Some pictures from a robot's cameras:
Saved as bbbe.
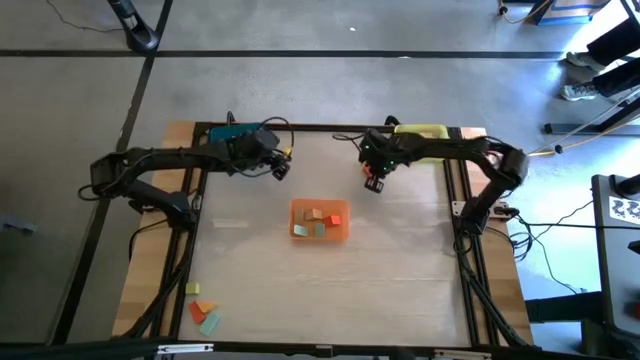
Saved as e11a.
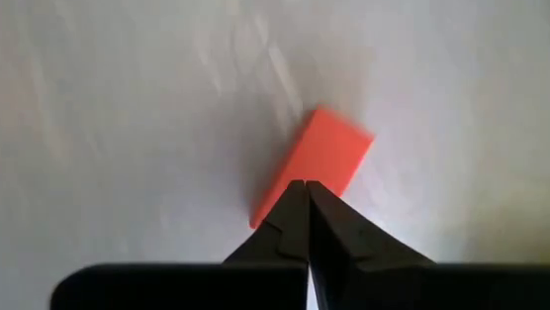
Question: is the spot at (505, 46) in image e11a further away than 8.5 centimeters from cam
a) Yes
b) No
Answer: a

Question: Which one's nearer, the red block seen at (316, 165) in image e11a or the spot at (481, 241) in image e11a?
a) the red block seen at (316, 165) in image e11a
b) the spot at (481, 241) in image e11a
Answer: a

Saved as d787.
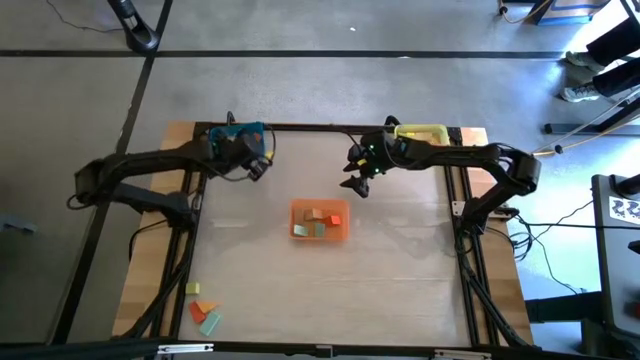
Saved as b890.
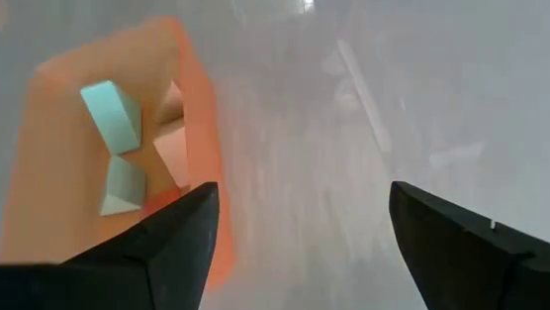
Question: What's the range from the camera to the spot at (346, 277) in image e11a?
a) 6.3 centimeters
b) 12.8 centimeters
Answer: a

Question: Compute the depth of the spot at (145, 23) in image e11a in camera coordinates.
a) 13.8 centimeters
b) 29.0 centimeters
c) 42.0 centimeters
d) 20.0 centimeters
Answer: a

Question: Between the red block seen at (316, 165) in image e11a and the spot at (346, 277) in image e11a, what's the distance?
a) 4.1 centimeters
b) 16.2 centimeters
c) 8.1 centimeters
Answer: c

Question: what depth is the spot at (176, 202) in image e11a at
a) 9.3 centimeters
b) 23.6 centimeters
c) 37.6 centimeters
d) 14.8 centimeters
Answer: d

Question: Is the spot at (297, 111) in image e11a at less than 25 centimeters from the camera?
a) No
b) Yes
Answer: b

